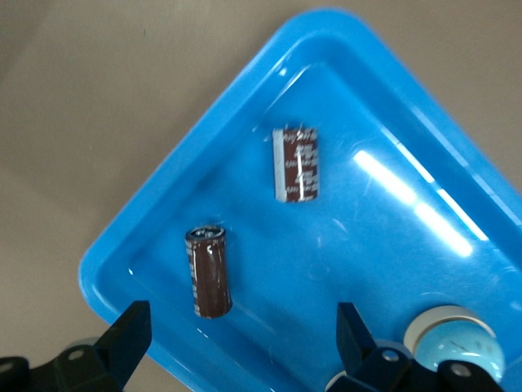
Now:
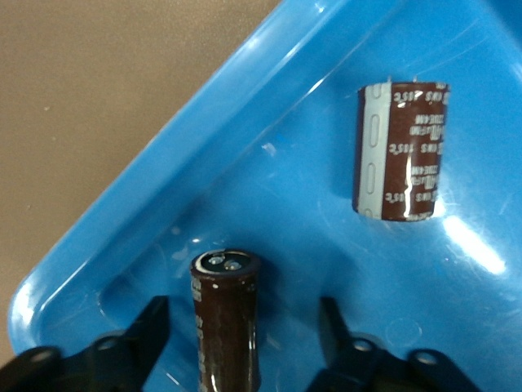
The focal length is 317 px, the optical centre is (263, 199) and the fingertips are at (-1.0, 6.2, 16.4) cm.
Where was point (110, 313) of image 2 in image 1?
[136, 272]
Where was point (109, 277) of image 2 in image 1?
[135, 249]
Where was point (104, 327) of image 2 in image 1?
[133, 282]
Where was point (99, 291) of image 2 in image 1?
[128, 260]
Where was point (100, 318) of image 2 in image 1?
[130, 276]
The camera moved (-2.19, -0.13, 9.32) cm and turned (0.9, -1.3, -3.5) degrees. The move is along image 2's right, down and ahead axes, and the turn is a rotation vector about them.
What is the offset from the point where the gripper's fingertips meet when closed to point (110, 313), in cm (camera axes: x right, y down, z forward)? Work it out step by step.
Same point in image 1: (136, 272)
Lens distortion: small
Corrected for the turn = (136, 272) rotated by (-0.9, 1.3, 3.5) degrees = (140, 269)
Parallax in y = 269 - 313 = -44 px
Pixels from centre = 269 - 199 = 70 px
Depth = (focal length × move down - pixels from centre × move ahead) / parallax = (317 × (-0.13) - 70 × 9.32) / (-44) = (-41.21 - 652.4) / (-44) = -693.61 / (-44) = 15.8 cm
Right of the camera = (x - centre x) × depth / focal length = (110 - 263) × 15.8 / 317 = -7.6 cm
Down from the camera = (y - centre y) × depth / focal length = (313 - 199) × 15.8 / 317 = 5.7 cm
Offset = (right, down, depth) - fingertips = (-7.6, 5.7, 15.8) - (-1.0, 6.2, 16.4) = (-6.6, -0.5, -0.6) cm
Between the fingers? no
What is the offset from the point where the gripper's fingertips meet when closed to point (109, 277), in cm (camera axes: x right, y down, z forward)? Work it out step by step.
Same point in image 1: (135, 249)
Lens distortion: small
Corrected for the turn = (135, 249) rotated by (-0.9, 1.3, 3.5) degrees = (140, 246)
Parallax in x = 140 - 109 = 31 px
Pixels from centre = 140 - 263 = -123 px
Depth = (focal length × move right - pixels from centre × move ahead) / parallax = (317 × (-2.19) - (-123) × 9.32) / 31 = (-694.23 - (-1146.36)) / 31 = 452.13 / 31 = 14.6 cm
Right of the camera = (x - centre x) × depth / focal length = (109 - 263) × 14.6 / 317 = -7.1 cm
Down from the camera = (y - centre y) × depth / focal length = (277 - 199) × 14.6 / 317 = 3.6 cm
Offset = (right, down, depth) - fingertips = (-7.1, 3.6, 14.6) - (-1.0, 6.2, 16.4) = (-6.1, -2.6, -1.8) cm
Between the fingers? no
